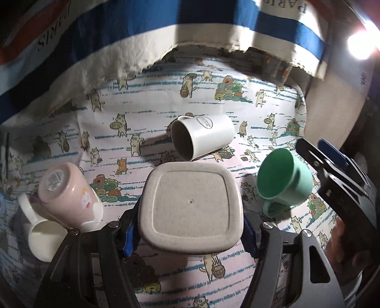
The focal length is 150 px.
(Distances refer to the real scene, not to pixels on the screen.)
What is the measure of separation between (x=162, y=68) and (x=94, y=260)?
0.358 meters

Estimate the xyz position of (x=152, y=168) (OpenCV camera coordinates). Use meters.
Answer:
(-0.071, 0.019, 0.271)

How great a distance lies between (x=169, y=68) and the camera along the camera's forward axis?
10.20 inches

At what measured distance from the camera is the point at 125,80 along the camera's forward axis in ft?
0.761

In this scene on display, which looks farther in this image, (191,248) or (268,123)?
(268,123)

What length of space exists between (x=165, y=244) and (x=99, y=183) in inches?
8.97

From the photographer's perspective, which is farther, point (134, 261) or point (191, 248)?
point (134, 261)

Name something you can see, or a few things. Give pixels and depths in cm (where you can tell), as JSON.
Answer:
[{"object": "pink cup", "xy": [67, 193], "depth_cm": 12.1}, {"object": "white cup", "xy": [44, 233]}, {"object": "beige square cup", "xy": [191, 208], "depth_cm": 8.2}, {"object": "white mug", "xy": [201, 136], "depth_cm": 24.6}, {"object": "green mug", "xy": [283, 176], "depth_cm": 21.1}]

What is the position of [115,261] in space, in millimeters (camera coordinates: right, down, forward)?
(-33, 46, 47)

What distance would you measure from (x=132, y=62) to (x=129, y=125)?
6.71 inches

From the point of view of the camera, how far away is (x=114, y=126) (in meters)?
0.279

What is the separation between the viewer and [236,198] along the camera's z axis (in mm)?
87

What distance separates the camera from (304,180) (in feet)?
0.588

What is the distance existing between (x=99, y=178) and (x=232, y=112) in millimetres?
332

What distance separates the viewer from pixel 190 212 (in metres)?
0.081

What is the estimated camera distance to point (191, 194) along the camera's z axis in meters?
0.089

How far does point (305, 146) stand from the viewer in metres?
0.118
